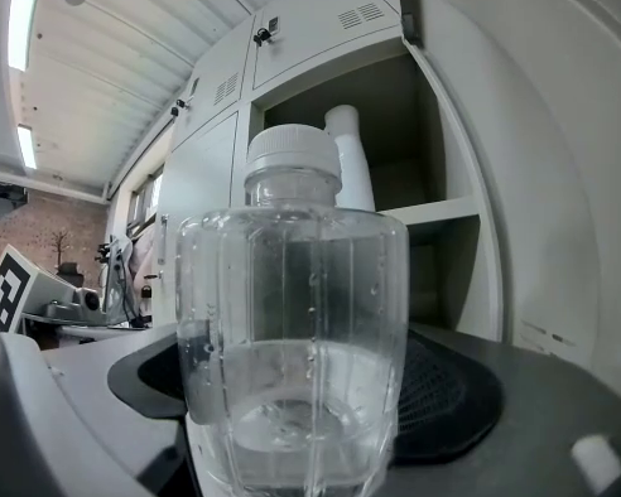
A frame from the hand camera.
Report the depth value at the point at (390, 67).

Close to 19 centimeters.

Would you say the held bottle at (346, 159) sits under 20 centimeters away from the camera? (yes/no)

no

Camera-to-point at (394, 188) range?

Approximately 50 centimeters.

